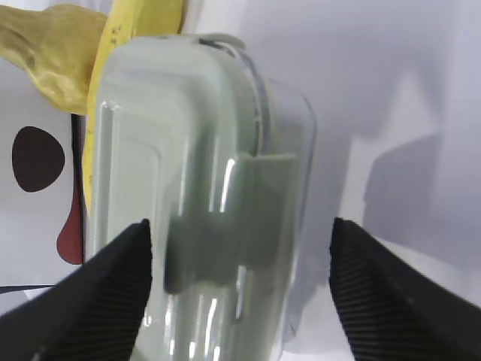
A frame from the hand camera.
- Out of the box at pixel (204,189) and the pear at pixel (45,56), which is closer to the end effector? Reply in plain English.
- Comparing the box at pixel (204,189) with the pear at pixel (45,56), the fingertips are nearer to the box.
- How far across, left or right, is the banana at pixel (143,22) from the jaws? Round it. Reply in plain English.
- To line the gripper up with the banana at pixel (143,22), it needs to move 2 in to the left.
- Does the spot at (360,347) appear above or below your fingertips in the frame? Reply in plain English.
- The spot at (360,347) appears below the fingertips in the frame.
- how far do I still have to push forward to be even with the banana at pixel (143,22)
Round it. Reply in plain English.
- Counting only the direction the gripper points, the banana at pixel (143,22) is ahead of the jaw tips by 5 in.
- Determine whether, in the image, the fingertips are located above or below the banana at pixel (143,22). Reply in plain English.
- The fingertips appear below the banana at pixel (143,22) in the image.
